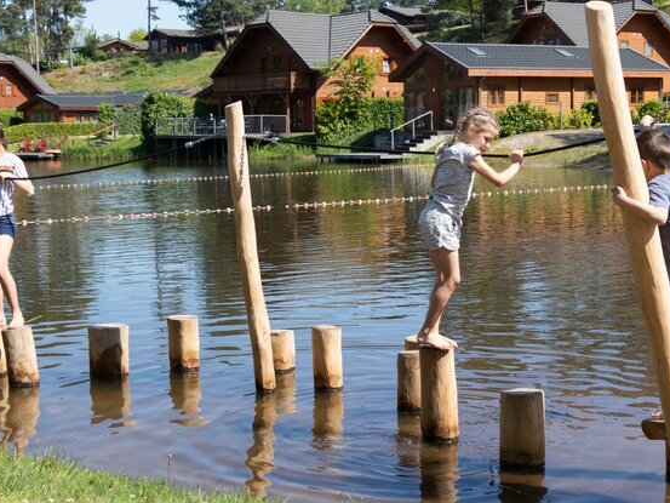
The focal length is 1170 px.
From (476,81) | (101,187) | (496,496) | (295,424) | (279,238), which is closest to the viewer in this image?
(496,496)

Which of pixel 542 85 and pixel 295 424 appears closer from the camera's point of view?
pixel 295 424

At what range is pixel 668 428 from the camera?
7.06 meters

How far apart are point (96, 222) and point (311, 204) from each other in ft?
21.0

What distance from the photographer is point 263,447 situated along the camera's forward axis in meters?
9.39

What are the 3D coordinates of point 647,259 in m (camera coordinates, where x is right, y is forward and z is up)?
(1.82, 6.85, -0.05)

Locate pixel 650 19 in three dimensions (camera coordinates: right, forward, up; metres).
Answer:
(19.50, 72.82, 14.33)

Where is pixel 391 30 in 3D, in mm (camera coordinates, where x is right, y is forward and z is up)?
(3603, 74075, 13963)

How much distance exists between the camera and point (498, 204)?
30543 mm

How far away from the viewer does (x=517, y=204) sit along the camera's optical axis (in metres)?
30.4

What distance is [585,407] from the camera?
1026 centimetres

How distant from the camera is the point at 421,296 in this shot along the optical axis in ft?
53.3

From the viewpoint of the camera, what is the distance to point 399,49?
247 ft

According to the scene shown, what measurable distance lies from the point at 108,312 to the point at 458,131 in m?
7.90

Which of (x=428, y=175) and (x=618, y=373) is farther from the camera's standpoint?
(x=428, y=175)

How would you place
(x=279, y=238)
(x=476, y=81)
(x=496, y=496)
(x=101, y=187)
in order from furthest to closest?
(x=476, y=81), (x=101, y=187), (x=279, y=238), (x=496, y=496)

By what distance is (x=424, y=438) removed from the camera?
9.15 metres

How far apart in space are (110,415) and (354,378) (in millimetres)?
2454

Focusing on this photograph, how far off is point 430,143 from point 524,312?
137 feet

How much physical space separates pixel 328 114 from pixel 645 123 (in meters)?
57.5

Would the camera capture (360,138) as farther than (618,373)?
Yes

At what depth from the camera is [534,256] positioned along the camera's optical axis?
799 inches

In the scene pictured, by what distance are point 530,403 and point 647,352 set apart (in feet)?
15.3
